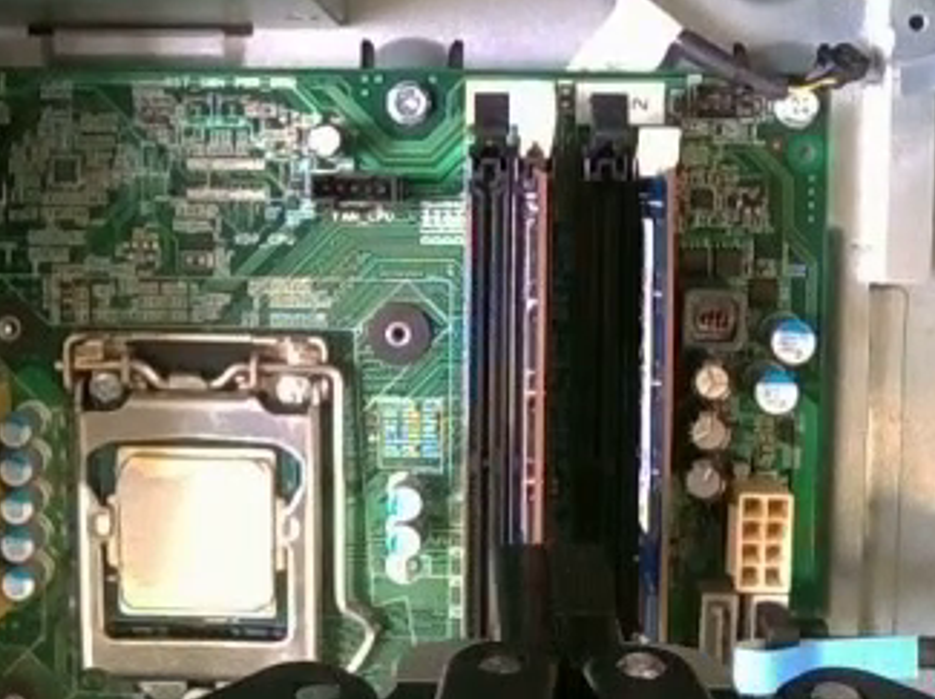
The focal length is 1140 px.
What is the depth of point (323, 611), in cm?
21.7
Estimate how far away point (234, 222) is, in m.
0.21
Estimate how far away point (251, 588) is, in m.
0.21
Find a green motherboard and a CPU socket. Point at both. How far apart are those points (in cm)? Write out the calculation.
Green motherboard: pixel (61, 384), depth ≈ 21.7 cm
CPU socket: pixel (208, 435), depth ≈ 21.3 cm
Gap in the image plane ≈ 3.0 cm
Depth gap = 21.7 - 21.3 = 0.4 cm
Straight-line distance = √(gap in the image plane² + depth gap²) = √(3.0² + 0.4²) = 3.0 cm
